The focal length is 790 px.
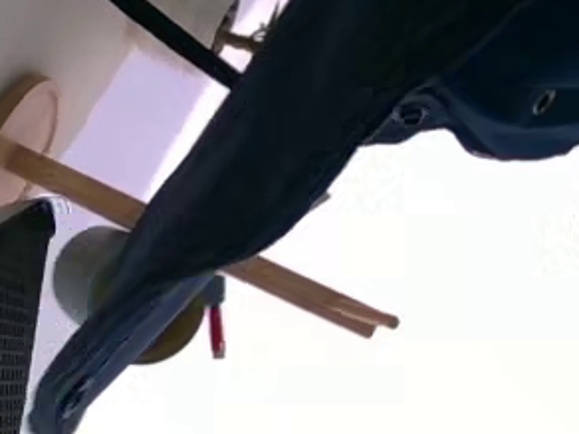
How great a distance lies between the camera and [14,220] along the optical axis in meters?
0.09

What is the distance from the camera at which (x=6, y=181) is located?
0.49 m

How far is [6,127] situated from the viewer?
458mm

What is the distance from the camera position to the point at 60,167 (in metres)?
0.49

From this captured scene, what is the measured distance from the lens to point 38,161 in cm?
48.3
